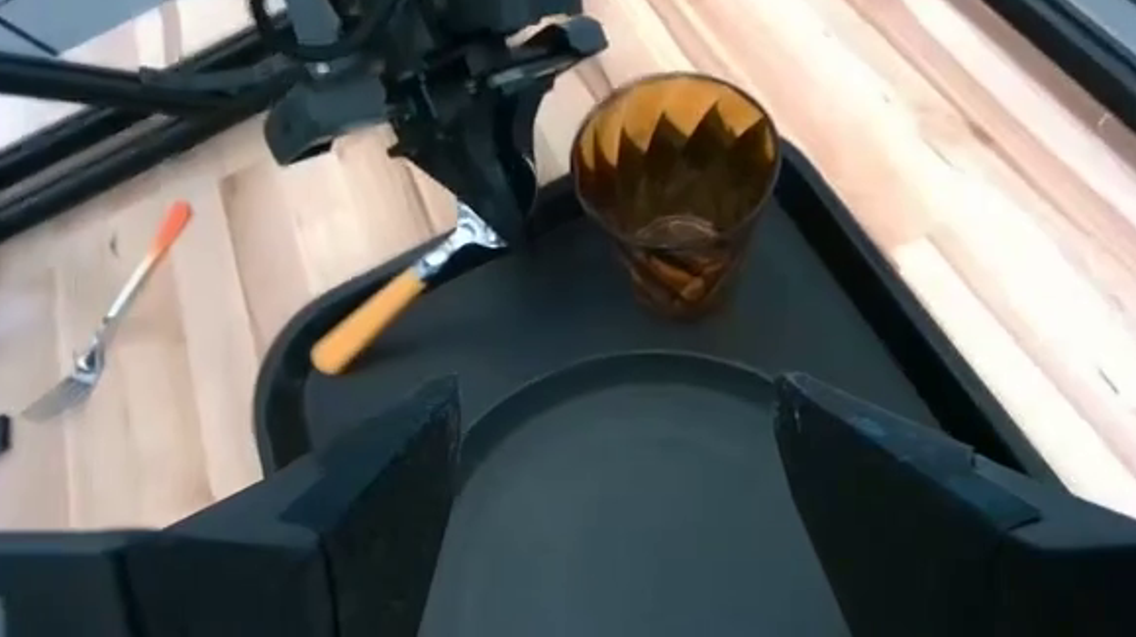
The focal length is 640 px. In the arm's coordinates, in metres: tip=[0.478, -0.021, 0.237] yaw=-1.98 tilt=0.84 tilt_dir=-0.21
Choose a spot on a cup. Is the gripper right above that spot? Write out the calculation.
Cup: at (677, 140)
Where the gripper would land: (687, 530)
Gap right in the picture ≈ 0.013 m
Gap up in the picture ≈ 0.179 m
Picture right, in the arm's axes = (cos(yaw), sin(yaw)) = (cos(-1.98), sin(-1.98)) = (-0.398, -0.917)
Picture up, in the arm's axes = (-sin(yaw), cos(yaw)) = (0.917, -0.398)
Move = gap right · picture right + gap up · picture up = 0.013 · (-0.398, -0.917) + 0.179 · (0.917, -0.398) = (0.159, -0.083) m
New position = tip + move = (0.478, -0.021) + (0.159, -0.083) = (0.637, -0.104) m
Length of the move = √(0.159² + (-0.083)²) = 0.179 m
Lined up (within 0.02 m)? 0.179 ≥ 0.02, so no
